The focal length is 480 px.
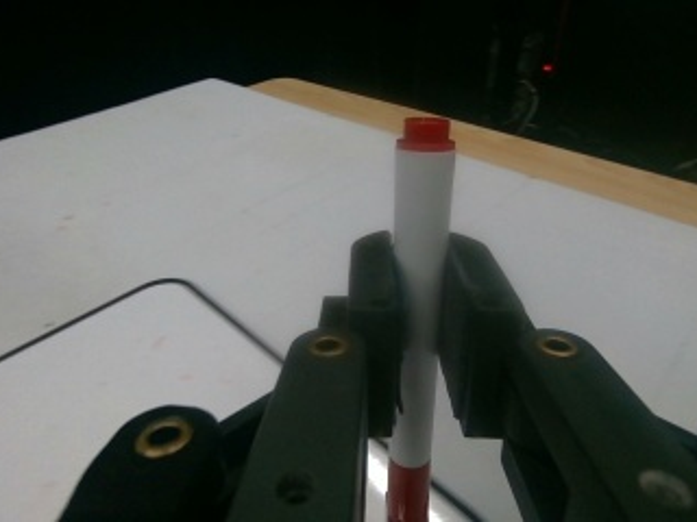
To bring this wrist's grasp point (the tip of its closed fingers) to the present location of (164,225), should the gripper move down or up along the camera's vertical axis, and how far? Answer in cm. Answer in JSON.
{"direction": "up", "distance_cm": 2.9}

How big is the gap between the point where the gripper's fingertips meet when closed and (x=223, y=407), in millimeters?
105

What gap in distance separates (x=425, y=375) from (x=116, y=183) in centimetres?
31.8

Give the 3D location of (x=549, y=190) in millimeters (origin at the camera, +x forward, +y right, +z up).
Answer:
(302, 132, 46)

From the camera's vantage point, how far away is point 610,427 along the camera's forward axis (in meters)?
0.05

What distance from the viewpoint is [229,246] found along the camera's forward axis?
27.5 centimetres

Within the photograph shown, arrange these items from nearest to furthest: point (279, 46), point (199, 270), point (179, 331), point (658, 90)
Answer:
point (179, 331) → point (199, 270) → point (279, 46) → point (658, 90)

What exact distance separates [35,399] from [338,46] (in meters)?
1.25

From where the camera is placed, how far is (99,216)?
311 millimetres

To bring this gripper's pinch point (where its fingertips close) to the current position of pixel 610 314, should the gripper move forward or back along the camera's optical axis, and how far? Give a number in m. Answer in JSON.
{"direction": "forward", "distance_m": 0.098}

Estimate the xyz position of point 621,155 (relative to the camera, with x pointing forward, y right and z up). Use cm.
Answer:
(155.4, 93.3, 36.0)

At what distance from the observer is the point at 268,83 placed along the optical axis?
581 mm

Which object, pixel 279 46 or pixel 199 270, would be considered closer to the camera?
pixel 199 270

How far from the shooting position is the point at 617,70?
57.93 inches

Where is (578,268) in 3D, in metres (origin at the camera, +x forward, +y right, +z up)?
(0.238, 0.119, -0.004)

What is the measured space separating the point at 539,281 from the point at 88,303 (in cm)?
22.5

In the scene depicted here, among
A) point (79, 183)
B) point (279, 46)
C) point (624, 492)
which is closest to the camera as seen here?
point (624, 492)

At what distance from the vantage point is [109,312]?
23.0 cm

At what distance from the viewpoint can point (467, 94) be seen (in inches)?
59.20

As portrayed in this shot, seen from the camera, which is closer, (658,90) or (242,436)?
(242,436)

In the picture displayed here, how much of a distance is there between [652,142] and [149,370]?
1.70 metres

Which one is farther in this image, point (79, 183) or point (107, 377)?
point (79, 183)

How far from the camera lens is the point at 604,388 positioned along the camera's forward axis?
0.194 feet

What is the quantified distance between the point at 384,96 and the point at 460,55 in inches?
10.96

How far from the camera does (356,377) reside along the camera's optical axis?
6.4cm

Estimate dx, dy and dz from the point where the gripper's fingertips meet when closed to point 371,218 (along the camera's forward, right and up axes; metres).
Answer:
(0.178, -0.001, 0.032)

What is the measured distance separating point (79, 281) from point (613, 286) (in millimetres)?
274
